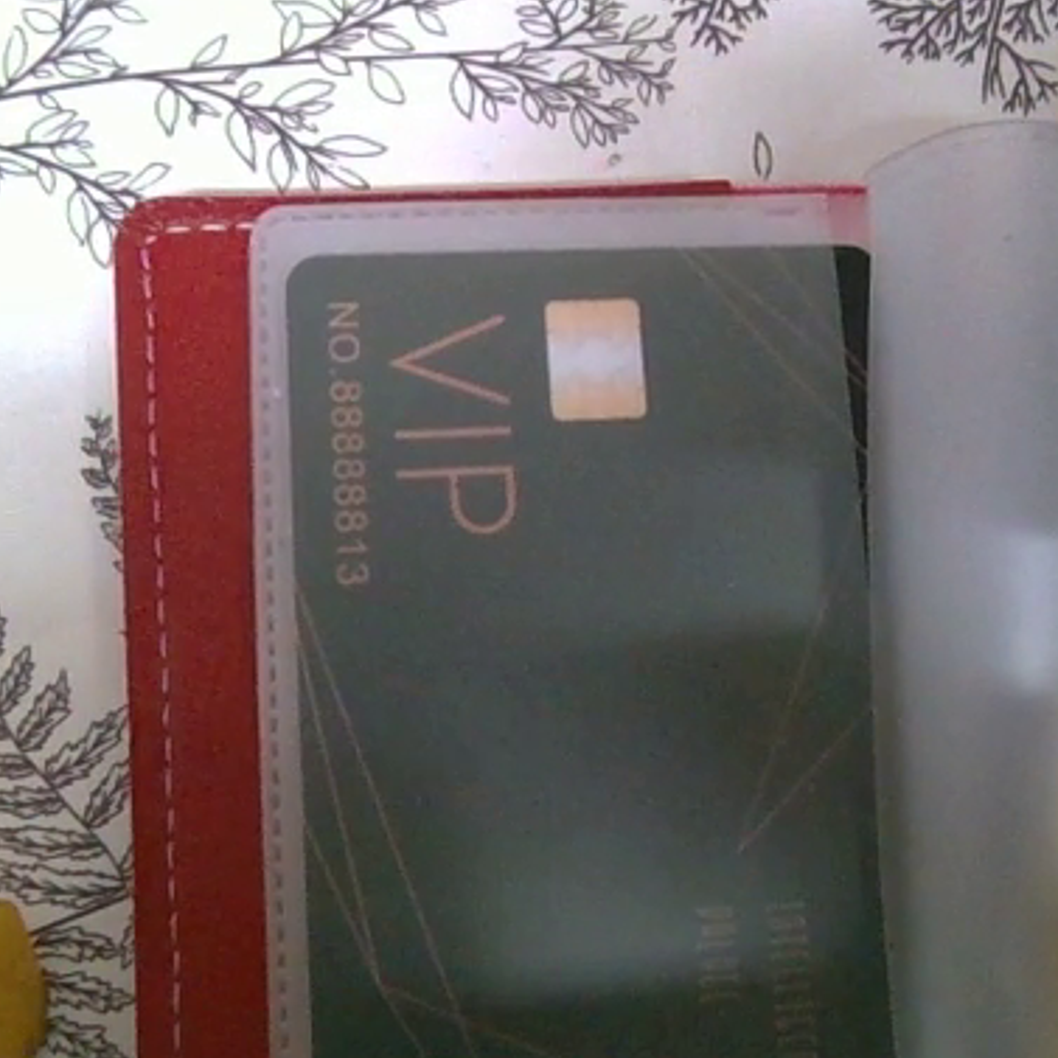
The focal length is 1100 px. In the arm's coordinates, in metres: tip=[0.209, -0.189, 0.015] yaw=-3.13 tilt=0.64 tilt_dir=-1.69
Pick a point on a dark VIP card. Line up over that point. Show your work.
Dark VIP card: at (568, 792)
Going straight down, the gripper lands at: (568, 939)
Offset right in the picture ≈ 0.000 m
Offset up in the picture ≈ 0.012 m
Picture right, in the arm's axes = (cos(yaw), sin(yaw)) = (cos(-3.13), sin(-3.13)) = (-1.000, -0.012)
Picture up, in the arm's axes = (-sin(yaw), cos(yaw)) = (0.012, -1.000)
Move = offset right × picture right + offset up × picture up = 0.000 × (-1.000, -0.012) + 0.012 × (0.012, -1.000) = (0.000, -0.012) m
Target = tip + move = (0.209, -0.189) + (0.000, -0.012) = (0.209, -0.201) m
Distance to move = √(0.000² + (-0.012)²) = 0.012 m
Lined up to begin with (within 0.02 m)? 0.012 < 0.02, so yes
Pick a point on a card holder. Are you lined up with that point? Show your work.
Card holder: at (192, 708)
Going straight down, the gripper lands at: (568, 939)
Offset right in the picture ≈ -0.033 m
Offset up in the picture ≈ 0.020 m
Picture right, in the arm's axes = (cos(yaw), sin(yaw)) = (cos(-3.13), sin(-3.13)) = (-1.000, -0.012)
Picture up, in the arm's axes = (-sin(yaw), cos(yaw)) = (0.012, -1.000)
Move = offset right × picture right + offset up × picture up = -0.033 × (-1.000, -0.012) + 0.020 × (0.012, -1.000) = (0.033, -0.020) m
Target = tip + move = (0.209, -0.189) + (0.033, -0.020) = (0.242, -0.209) m
Distance to move = √(0.033² + (-0.020)²) = 0.039 m
Lined up (within 0.02 m)? 0.039 ≥ 0.02, so no
